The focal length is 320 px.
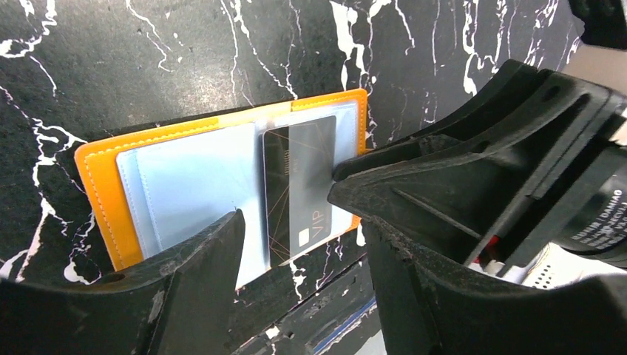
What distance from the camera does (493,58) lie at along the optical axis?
29.7cm

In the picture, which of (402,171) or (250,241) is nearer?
(402,171)

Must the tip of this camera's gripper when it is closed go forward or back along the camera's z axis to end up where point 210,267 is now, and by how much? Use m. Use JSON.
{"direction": "back", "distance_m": 0.049}

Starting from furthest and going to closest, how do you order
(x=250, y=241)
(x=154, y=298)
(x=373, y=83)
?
1. (x=373, y=83)
2. (x=250, y=241)
3. (x=154, y=298)

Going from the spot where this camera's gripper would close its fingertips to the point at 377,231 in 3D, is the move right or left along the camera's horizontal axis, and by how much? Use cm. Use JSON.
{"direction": "right", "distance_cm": 2.9}

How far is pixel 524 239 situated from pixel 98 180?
0.190m

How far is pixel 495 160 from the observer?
0.143m

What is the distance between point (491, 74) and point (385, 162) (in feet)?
0.636

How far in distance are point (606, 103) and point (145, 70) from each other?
0.178m

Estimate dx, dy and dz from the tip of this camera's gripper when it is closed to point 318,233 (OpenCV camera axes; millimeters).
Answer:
(9, 18, 66)

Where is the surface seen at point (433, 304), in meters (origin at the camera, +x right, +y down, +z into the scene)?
(0.028, 0.027, 0.070)

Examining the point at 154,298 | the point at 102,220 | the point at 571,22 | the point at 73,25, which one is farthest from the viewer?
the point at 571,22

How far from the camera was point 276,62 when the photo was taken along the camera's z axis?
0.528ft

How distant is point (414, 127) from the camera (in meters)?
0.256

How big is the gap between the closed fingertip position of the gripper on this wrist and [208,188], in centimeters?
4.9

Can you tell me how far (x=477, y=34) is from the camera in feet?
0.872

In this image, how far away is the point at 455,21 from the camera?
0.242m

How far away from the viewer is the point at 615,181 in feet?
0.463

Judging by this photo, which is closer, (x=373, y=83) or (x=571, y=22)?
(x=373, y=83)

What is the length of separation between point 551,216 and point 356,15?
0.143 m

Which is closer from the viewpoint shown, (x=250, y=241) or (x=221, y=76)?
(x=221, y=76)

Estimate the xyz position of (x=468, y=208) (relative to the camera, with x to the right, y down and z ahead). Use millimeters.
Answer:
(82, 14, 162)

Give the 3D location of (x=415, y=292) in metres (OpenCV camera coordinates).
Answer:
(0.027, 0.029, 0.081)

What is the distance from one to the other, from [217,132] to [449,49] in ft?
0.653

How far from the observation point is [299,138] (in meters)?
0.178

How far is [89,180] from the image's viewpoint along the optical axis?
0.413 feet

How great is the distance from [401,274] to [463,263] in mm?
89
